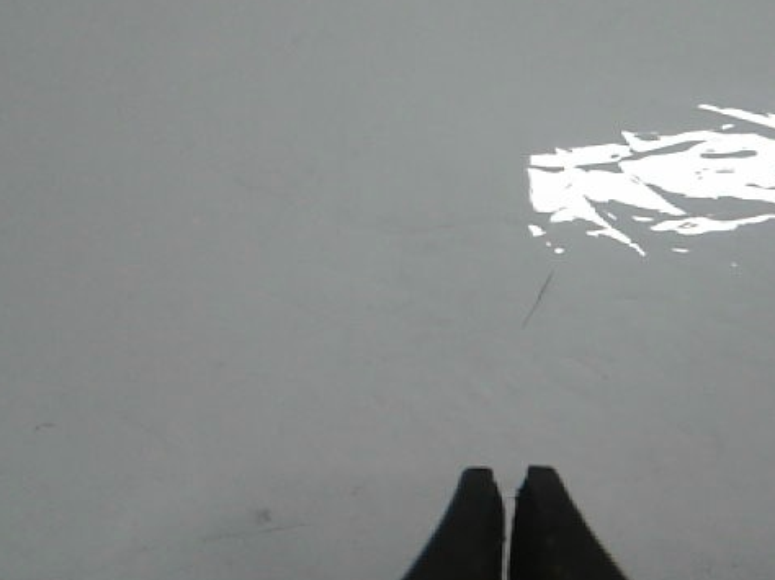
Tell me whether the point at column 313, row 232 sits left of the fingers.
Yes

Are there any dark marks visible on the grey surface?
Yes, a few thin marks

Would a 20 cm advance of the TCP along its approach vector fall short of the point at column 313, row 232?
No

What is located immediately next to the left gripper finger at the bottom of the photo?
The right gripper finger

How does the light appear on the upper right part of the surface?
As a bright, broken-up white reflection

